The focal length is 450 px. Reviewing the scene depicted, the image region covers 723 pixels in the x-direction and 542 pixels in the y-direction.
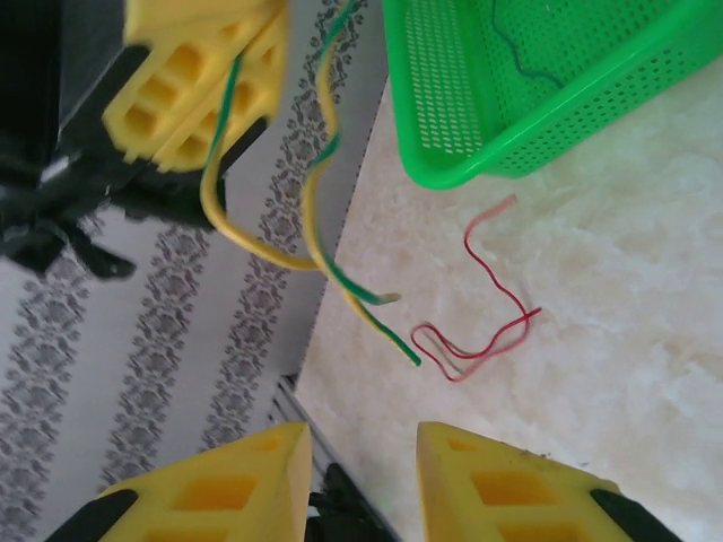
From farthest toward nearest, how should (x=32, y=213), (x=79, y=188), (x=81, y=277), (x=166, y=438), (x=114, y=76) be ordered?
1. (x=166, y=438)
2. (x=81, y=277)
3. (x=32, y=213)
4. (x=79, y=188)
5. (x=114, y=76)

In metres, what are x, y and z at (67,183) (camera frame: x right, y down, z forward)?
(-0.091, -0.028, 0.136)

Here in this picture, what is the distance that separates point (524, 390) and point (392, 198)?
30.0cm

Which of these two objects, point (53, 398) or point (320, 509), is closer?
point (320, 509)

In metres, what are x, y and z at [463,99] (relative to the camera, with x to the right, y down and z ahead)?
(0.103, -0.177, 0.446)

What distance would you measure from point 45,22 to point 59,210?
6.1 centimetres

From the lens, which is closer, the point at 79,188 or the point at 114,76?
the point at 114,76

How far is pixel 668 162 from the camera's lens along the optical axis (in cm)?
30.1

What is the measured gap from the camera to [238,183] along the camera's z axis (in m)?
0.638

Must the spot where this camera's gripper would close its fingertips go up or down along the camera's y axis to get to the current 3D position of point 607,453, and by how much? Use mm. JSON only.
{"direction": "down", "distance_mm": 86}

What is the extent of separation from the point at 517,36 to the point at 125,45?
42.6 centimetres

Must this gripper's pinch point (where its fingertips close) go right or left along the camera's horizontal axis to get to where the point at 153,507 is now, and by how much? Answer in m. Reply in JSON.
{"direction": "left", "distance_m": 0.030}

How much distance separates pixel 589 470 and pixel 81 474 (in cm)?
66.3

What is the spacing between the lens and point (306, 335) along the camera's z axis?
756 mm

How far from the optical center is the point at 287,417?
2.317 feet

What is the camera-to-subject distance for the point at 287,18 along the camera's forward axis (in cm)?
12.0

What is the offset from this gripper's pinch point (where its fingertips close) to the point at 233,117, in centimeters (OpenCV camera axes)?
(-4.1, -8.5, 4.6)

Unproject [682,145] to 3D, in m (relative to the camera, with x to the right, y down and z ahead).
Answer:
(0.216, -0.088, 0.295)

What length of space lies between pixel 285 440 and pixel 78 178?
107 millimetres

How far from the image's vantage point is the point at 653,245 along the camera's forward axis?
29.9 centimetres

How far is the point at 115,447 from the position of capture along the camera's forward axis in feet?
2.119

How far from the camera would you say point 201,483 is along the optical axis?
0.232ft

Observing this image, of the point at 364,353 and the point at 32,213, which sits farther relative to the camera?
the point at 364,353

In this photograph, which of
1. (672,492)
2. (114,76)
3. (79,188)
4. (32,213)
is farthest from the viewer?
(672,492)

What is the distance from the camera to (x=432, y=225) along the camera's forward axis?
19.56 inches

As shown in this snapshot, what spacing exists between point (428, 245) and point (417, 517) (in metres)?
0.279

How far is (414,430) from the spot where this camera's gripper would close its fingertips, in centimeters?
39.1
